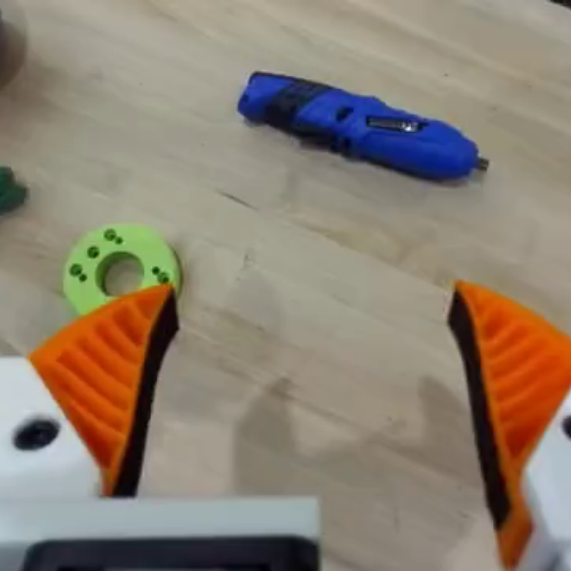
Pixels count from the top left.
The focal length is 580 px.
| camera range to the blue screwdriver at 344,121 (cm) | 48 |
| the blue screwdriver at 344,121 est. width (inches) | 2 |
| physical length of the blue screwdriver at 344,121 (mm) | 220 |
